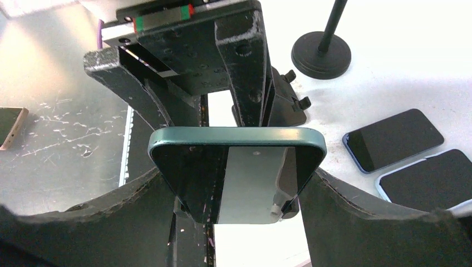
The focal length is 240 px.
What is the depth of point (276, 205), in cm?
14.3
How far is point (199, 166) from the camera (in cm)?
10.0
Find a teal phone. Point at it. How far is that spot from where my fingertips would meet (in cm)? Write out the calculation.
Where the fingertips would meet: pixel (236, 162), depth ≈ 14.9 cm
Teal phone: pixel (236, 169), depth ≈ 10.3 cm
Ahead = object depth − fingertip depth = 10.3 − 14.9 = -4.6 cm
Right of the fingertips ≈ 0.0 cm
Down from the fingertips ≈ -0.2 cm
Distance = √(ahead² + right² + down²) = √((-4.6)² + 0.0² + (-0.2)²) = 4.6 cm
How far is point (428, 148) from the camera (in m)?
0.367
